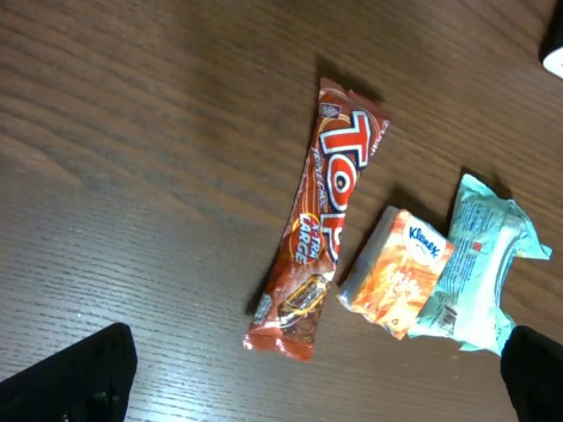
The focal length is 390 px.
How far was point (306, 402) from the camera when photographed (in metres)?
0.28

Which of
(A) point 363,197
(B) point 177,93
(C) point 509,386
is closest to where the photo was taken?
(C) point 509,386

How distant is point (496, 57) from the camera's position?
27.1 cm

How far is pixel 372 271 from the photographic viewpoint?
24.0 centimetres

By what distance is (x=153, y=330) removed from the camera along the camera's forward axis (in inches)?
9.80

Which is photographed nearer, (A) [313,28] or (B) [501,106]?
(A) [313,28]

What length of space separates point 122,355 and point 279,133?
0.575 feet

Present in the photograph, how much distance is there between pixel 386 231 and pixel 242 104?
0.12 metres

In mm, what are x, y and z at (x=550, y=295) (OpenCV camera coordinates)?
(232, 73, 313)

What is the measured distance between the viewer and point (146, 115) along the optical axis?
0.23 m

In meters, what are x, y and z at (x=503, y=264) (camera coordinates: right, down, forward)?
(0.143, 0.035, 0.237)

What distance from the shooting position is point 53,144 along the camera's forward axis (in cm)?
22.4

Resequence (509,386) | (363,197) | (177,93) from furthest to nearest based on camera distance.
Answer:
(363,197) → (177,93) → (509,386)

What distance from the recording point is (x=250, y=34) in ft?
0.77

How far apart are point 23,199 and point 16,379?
0.604ft

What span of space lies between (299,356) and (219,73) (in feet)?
0.61

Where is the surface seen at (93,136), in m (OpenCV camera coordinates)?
(-0.105, -0.042, 0.227)

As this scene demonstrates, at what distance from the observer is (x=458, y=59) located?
0.870ft

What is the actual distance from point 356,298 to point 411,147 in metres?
0.11

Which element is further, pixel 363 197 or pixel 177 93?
pixel 363 197

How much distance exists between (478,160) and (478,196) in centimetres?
3.3

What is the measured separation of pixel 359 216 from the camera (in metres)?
0.27
